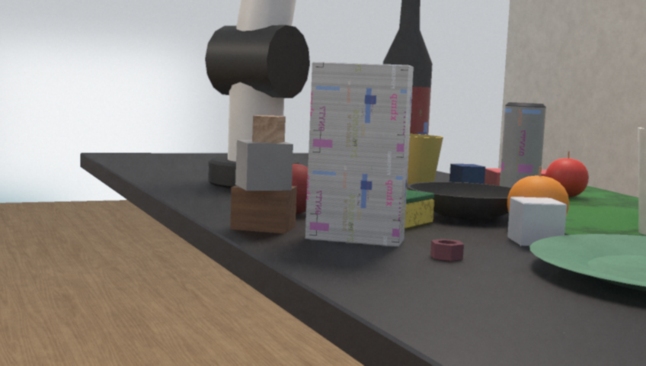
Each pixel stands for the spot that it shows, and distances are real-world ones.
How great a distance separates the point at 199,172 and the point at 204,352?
1.211 metres

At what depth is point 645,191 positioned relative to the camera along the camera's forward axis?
0.850 meters

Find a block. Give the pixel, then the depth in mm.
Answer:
(263, 210), 779 mm

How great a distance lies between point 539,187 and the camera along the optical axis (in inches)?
32.52

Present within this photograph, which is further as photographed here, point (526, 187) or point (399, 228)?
point (526, 187)

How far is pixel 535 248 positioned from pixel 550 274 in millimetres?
36

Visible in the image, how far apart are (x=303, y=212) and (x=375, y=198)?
17.5 centimetres

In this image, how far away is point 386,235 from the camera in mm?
734

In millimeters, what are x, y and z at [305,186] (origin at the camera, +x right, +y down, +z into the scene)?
(-19, 4, 871)

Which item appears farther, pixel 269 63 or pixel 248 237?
pixel 269 63

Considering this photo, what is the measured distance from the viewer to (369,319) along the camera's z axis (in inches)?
19.65

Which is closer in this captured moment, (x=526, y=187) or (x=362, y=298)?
(x=362, y=298)

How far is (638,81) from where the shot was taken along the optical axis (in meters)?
4.866

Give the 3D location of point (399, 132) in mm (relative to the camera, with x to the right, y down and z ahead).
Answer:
(70, -46, 721)

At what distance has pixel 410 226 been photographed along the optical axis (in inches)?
32.93

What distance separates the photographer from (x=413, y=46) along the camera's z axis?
118.3cm

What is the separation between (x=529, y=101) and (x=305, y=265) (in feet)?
18.100

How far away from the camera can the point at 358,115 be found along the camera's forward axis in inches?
28.66
